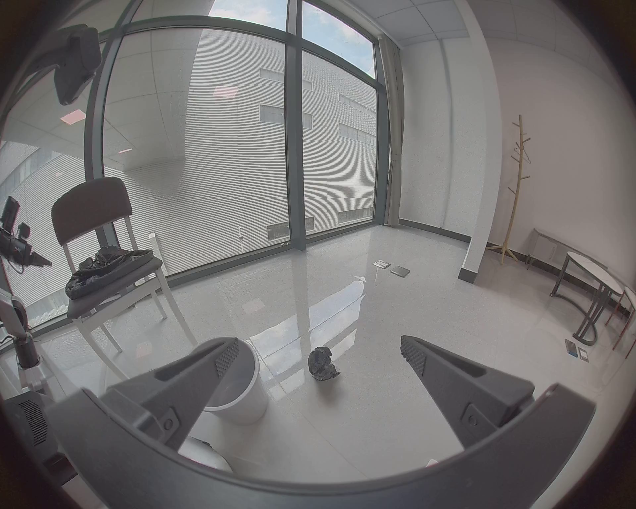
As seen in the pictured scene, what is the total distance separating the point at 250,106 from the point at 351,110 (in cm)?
124.4

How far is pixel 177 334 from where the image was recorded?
669 mm

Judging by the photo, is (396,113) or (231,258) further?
(396,113)

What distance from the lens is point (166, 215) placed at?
93.7cm

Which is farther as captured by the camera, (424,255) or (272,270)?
(424,255)

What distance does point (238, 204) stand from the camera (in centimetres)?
127.4

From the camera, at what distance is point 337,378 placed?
0.549m

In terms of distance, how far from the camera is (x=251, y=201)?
1342 mm

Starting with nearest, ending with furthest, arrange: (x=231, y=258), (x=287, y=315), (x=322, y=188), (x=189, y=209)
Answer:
1. (x=287, y=315)
2. (x=189, y=209)
3. (x=231, y=258)
4. (x=322, y=188)

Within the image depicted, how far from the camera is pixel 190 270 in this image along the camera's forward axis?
1126 millimetres

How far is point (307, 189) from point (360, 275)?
39.21 inches

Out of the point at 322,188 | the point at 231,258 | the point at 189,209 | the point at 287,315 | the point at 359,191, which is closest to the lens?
the point at 287,315

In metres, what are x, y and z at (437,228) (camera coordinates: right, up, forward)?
(1.703, 0.374, 2.143)

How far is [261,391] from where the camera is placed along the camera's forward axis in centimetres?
39.2

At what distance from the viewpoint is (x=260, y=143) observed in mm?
1220

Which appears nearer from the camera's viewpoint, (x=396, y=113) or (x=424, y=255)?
(x=424, y=255)

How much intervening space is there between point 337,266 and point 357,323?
1.936 feet

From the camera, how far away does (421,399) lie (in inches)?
16.93

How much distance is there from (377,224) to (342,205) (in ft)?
2.675

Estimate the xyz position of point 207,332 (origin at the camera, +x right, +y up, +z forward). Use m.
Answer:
(-0.550, -0.385, 0.715)

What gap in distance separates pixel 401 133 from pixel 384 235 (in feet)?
4.861

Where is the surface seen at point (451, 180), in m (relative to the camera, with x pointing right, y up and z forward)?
(1.777, 0.998, 1.819)

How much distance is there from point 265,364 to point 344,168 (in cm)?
199.7
